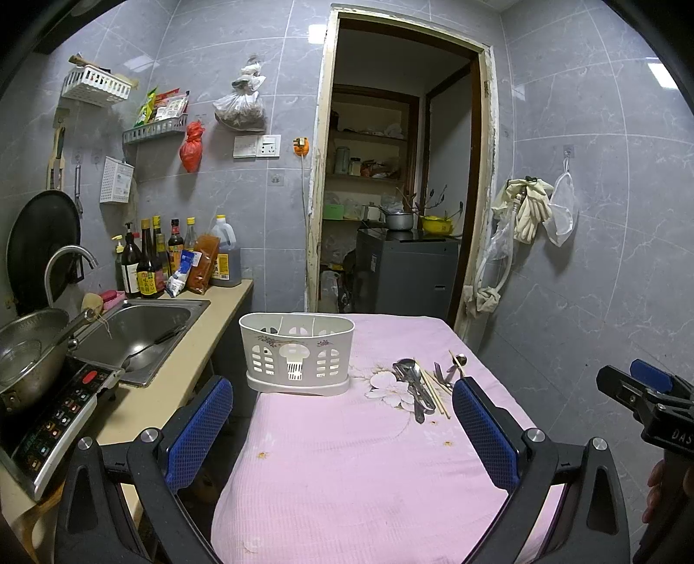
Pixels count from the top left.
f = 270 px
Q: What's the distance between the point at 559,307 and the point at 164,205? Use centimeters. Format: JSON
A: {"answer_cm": 151.4}
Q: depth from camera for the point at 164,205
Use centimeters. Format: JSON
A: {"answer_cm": 82.3}
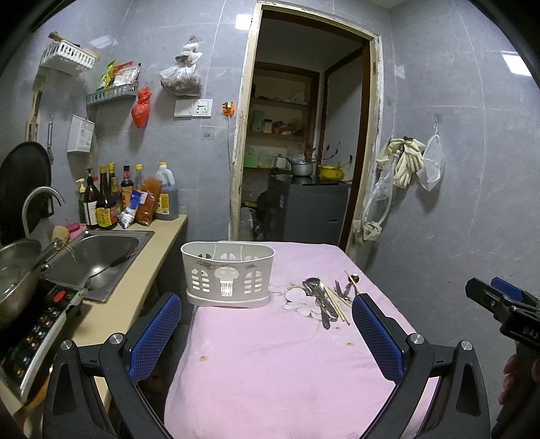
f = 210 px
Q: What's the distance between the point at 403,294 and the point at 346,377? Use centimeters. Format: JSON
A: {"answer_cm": 83.8}
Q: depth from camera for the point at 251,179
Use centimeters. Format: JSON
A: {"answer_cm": 217.4}
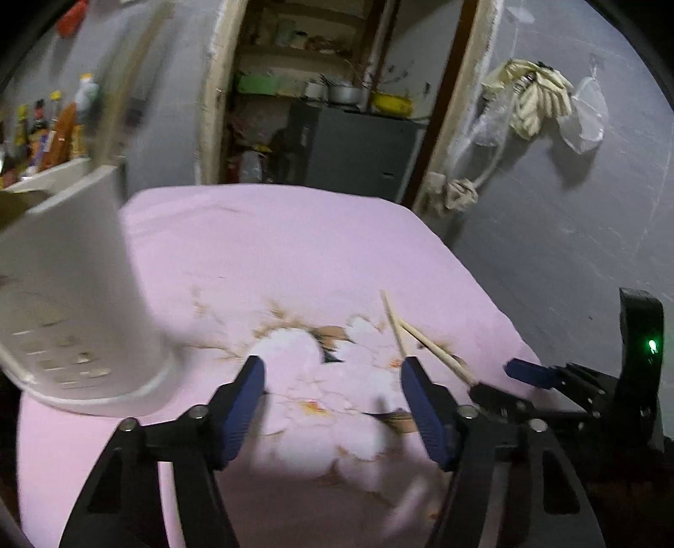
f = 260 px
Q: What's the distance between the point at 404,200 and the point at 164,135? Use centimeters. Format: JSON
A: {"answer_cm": 83.9}
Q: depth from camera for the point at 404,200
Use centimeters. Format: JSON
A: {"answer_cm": 92.7}
